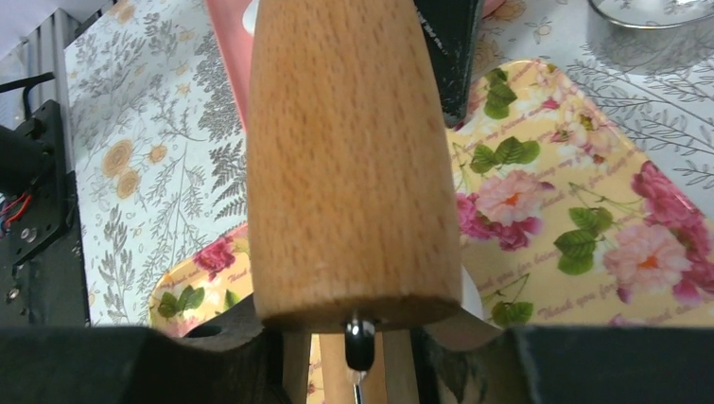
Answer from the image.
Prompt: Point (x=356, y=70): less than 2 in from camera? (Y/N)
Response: N

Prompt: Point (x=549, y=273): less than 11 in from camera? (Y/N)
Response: Y

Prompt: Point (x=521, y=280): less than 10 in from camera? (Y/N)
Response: Y

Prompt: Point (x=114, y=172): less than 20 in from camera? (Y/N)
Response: Y

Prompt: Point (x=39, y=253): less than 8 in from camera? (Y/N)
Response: N

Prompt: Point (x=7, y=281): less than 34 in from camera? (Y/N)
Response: Y

